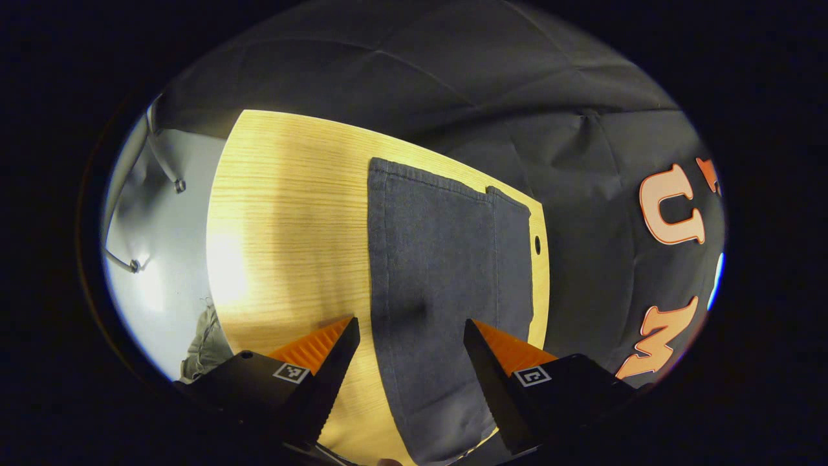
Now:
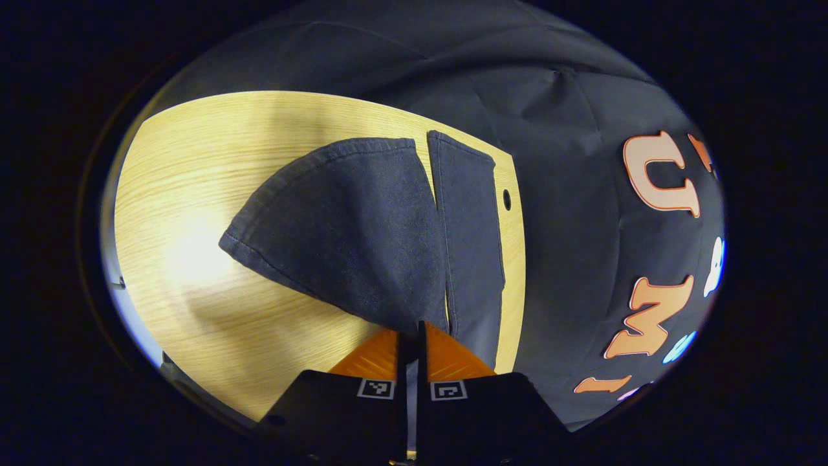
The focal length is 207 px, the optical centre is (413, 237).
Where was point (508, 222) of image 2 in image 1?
[538, 264]
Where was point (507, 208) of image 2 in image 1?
[537, 253]
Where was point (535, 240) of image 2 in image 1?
[559, 280]
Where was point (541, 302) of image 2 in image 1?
[560, 337]
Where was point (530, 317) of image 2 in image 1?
[549, 352]
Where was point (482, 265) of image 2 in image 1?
[519, 297]
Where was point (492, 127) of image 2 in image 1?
[525, 176]
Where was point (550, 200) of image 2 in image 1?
[573, 244]
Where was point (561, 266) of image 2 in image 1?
[580, 303]
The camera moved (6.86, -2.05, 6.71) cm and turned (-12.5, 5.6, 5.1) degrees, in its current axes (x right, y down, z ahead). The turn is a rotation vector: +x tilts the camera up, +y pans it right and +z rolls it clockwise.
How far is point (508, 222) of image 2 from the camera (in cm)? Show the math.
In image 1: (538, 264)
Lens distortion: too large to triangulate
Depth by eye ≈ 50.6 cm
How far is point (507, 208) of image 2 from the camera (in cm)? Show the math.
In image 1: (537, 253)
Lens distortion: too large to triangulate
Depth by eye ≈ 50.6 cm
